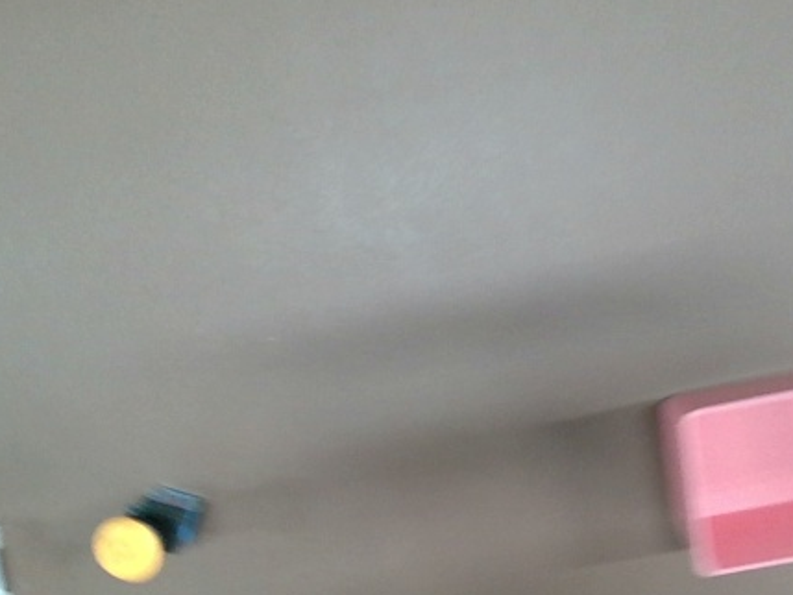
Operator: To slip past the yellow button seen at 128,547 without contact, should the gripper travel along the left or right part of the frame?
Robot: right
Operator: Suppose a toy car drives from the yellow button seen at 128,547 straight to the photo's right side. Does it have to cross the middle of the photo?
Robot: yes
